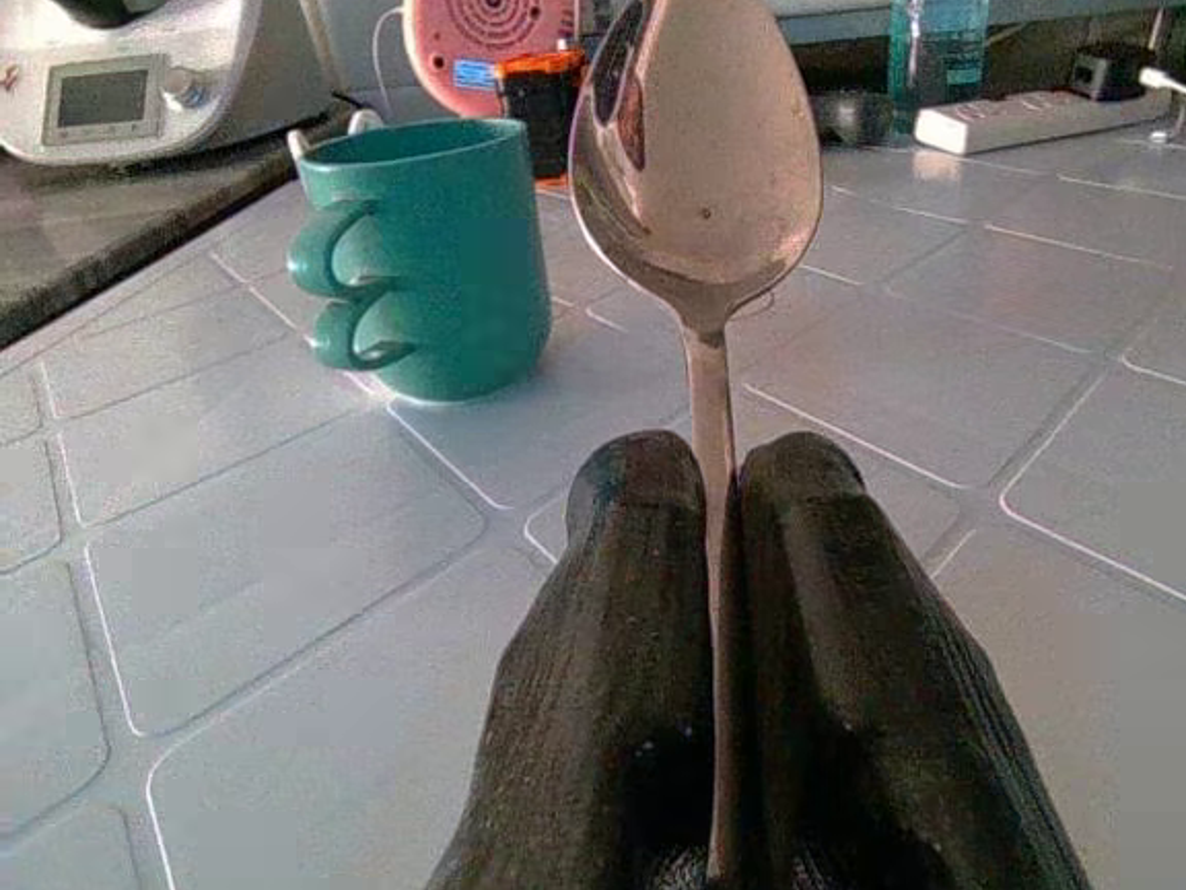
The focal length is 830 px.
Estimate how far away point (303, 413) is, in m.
0.313
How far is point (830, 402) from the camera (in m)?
0.287
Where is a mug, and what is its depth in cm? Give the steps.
Location: (425, 254)
Edge pixels: (292, 278), (542, 249)
Apparent size = √((542 − 292)² + (278 − 249)²) = 252 px
Actual size ≈ 8.5 cm
Distance = focal length × actual size ÷ apparent size = 830 × 8.5 ÷ 252 = 28.0 cm
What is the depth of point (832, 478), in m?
0.085
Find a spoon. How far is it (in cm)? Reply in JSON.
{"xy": [696, 161], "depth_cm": 12.6}
